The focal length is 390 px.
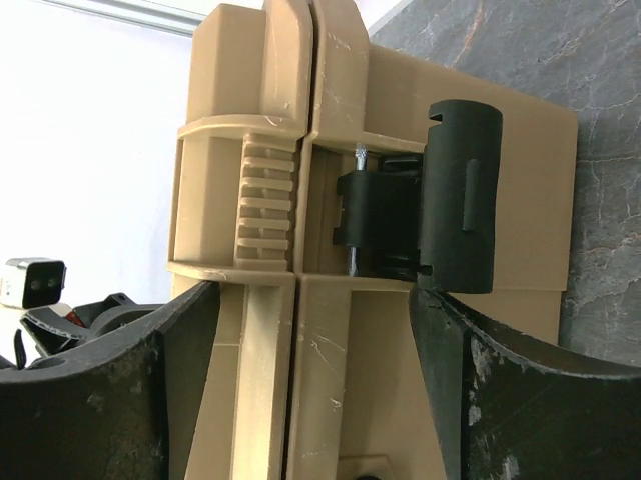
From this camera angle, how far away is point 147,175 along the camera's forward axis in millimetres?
639

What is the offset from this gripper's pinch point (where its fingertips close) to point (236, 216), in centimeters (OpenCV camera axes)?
(-3.0, -2.7, 0.3)

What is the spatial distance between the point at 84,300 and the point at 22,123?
0.933 feet

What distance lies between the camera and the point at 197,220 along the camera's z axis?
0.500 ft

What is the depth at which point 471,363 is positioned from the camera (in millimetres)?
91

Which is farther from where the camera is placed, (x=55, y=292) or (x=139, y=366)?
(x=55, y=292)

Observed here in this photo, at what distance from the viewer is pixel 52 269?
1.174ft

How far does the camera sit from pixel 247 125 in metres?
0.142

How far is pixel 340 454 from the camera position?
172 millimetres

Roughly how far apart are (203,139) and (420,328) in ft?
0.355

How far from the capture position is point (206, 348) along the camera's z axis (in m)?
0.132

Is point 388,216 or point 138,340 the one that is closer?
point 138,340

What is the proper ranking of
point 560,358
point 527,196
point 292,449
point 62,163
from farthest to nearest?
point 62,163 > point 527,196 > point 292,449 > point 560,358

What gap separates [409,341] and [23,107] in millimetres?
666

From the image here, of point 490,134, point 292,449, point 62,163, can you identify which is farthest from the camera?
point 62,163

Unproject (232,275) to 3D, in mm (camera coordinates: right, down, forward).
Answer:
(-30, 12, 138)

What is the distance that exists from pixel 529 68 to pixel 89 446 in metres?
0.317

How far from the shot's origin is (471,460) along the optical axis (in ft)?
0.304

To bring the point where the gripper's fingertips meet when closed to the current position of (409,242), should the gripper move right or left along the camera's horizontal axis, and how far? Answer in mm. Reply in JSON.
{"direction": "right", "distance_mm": 37}

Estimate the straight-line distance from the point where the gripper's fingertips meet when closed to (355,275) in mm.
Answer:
17

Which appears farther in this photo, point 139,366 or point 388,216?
point 388,216

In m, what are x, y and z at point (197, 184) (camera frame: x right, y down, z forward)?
(-0.048, -0.022, 0.154)

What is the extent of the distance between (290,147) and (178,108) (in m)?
0.566

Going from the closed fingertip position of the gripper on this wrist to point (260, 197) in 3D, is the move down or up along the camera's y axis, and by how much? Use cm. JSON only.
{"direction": "up", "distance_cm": 3.4}

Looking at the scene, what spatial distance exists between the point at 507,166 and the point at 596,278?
8.3 cm

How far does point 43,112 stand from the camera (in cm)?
58.2

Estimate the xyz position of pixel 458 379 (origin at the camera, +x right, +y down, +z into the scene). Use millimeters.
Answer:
(36, 35, 100)
